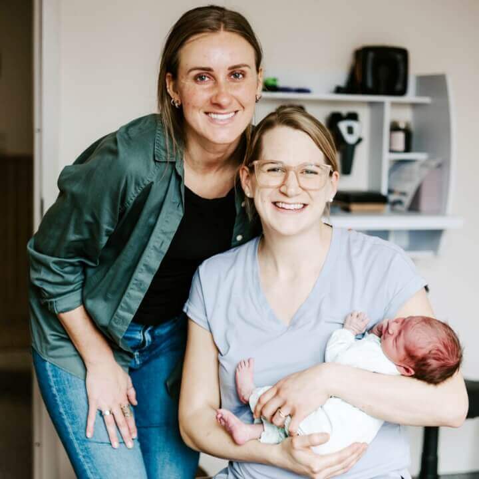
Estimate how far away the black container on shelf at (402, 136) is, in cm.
315.2
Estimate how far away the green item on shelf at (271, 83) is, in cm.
292.6
